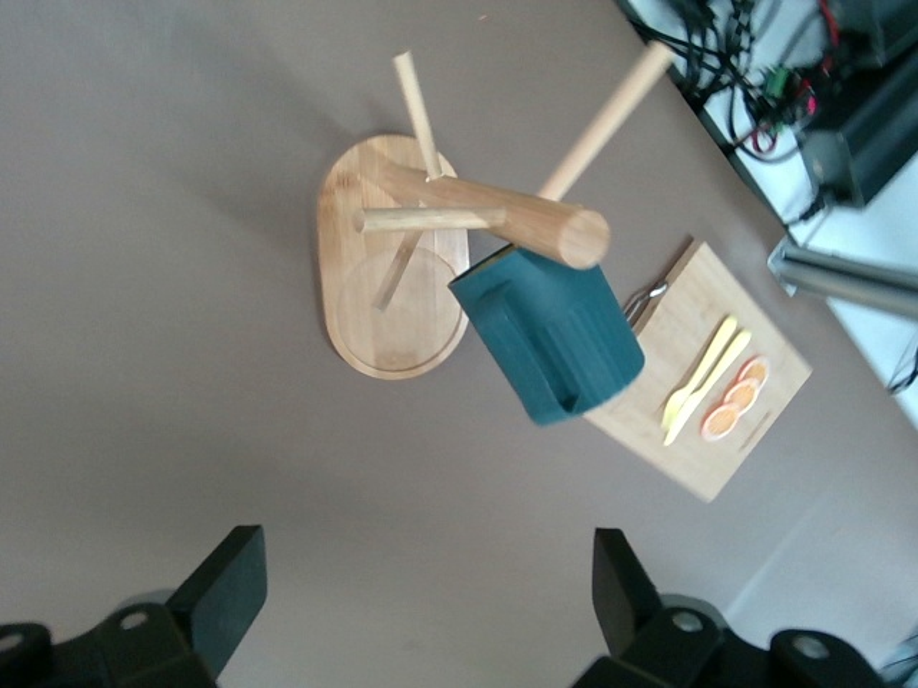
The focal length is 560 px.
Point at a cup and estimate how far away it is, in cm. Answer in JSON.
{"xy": [550, 321], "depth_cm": 28.0}
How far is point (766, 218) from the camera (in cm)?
66.7
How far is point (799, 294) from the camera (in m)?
0.743
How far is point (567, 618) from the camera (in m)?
0.794
